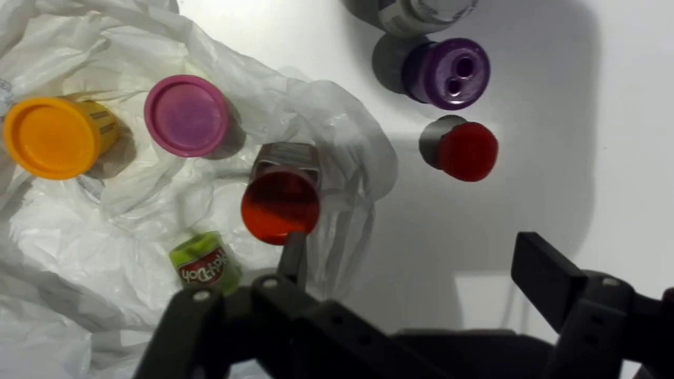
breadth of the red ball at [467, 151]: 4 cm.
gripper opening for the pink-lidded jar at [186, 116]: 5 cm.
distant one of the pink-lidded jar at [186, 116], the red ball at [467, 151]: The red ball.
the yellow-orange-lidded jar at [51, 138] depth value: 24 cm.
